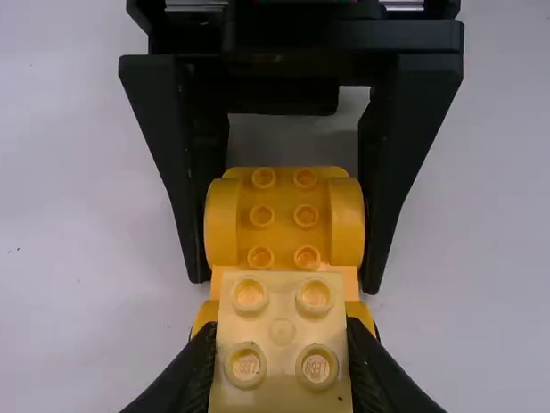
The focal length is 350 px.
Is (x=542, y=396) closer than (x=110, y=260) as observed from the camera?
Yes

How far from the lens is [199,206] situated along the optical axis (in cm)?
12.5

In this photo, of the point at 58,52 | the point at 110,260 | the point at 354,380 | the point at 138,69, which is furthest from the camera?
the point at 58,52

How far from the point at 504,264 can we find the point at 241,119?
13.8 cm

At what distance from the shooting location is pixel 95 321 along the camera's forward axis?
0.455 feet

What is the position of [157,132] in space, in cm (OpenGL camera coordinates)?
(-3.7, 2.3, -11.0)

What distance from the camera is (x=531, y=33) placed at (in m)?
0.200

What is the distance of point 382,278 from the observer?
14.1 cm

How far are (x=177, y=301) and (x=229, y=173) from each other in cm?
5.6

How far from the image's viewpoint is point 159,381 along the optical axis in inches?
2.46

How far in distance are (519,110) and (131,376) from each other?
0.713 ft

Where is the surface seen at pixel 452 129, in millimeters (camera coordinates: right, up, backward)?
(89, 38, -172)

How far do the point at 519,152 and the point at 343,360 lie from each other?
14.6 cm

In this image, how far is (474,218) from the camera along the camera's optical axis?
0.151m

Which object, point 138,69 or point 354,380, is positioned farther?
point 138,69

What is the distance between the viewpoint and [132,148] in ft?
0.577

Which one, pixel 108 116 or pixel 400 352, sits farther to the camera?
pixel 108 116

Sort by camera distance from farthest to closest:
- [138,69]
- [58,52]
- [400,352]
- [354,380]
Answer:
[58,52]
[400,352]
[138,69]
[354,380]

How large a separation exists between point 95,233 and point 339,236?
4.29 inches

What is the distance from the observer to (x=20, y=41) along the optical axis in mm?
216

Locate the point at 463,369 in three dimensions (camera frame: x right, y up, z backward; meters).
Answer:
(0.069, -0.060, -0.124)

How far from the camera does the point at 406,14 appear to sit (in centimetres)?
10.3

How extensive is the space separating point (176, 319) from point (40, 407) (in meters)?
0.055
